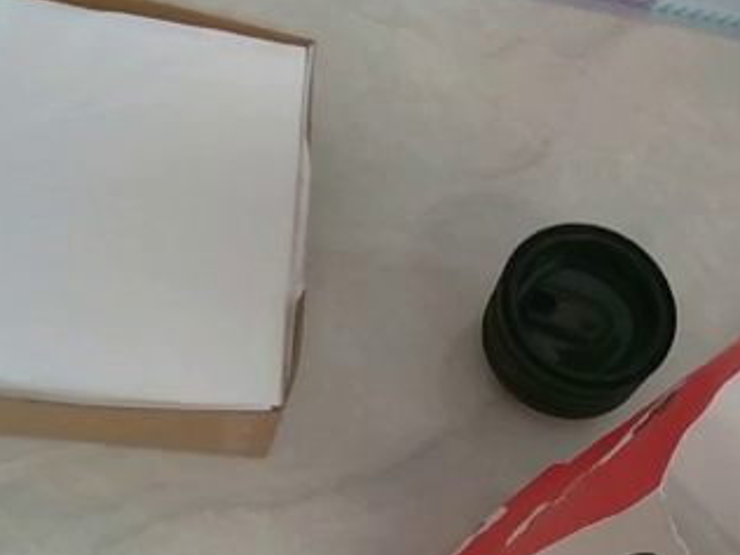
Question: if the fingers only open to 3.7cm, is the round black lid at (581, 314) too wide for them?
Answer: Yes.

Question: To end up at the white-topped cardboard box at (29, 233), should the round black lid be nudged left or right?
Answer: Left.

